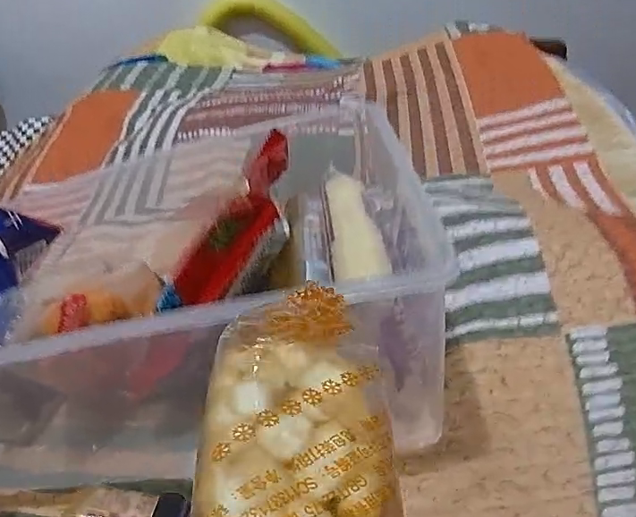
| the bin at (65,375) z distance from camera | 153mm |
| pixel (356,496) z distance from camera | 78mm |
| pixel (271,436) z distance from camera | 86mm |
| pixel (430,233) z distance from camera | 161mm |
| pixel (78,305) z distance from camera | 196mm |
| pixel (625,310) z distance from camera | 200mm |
